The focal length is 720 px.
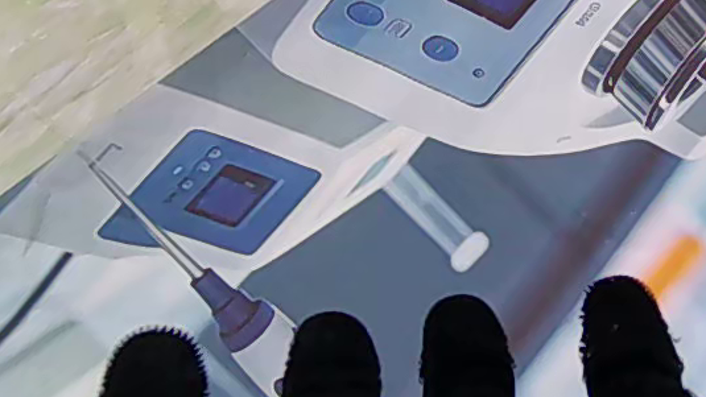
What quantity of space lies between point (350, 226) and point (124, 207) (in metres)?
0.163

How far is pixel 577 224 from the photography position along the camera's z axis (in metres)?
0.610

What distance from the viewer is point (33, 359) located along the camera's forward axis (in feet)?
1.799

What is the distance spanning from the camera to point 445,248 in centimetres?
59.1

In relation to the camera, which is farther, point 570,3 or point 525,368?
point 570,3

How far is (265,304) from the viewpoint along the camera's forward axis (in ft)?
1.861

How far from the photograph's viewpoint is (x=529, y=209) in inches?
23.88

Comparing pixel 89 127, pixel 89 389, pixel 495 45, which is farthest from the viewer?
pixel 495 45

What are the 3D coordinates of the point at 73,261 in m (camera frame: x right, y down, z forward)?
(-0.191, 0.044, 0.560)

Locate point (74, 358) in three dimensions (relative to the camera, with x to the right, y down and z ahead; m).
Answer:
(-0.186, 0.109, 0.550)

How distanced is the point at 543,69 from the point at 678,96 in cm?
14.5

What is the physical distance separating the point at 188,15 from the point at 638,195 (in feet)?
1.346

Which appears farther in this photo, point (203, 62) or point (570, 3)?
point (570, 3)

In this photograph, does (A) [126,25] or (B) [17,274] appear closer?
(A) [126,25]

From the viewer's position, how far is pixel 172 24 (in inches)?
17.47

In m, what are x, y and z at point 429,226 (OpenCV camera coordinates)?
(0.065, 0.023, 0.593)

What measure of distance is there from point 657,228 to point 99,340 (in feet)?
1.508

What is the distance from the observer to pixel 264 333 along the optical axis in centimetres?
56.4

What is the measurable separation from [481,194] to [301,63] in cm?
18.3

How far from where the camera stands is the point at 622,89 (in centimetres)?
64.3

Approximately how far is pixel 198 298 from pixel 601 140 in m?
0.364

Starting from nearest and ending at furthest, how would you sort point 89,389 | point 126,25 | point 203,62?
point 126,25 < point 89,389 < point 203,62

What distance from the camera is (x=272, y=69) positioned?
60.0cm
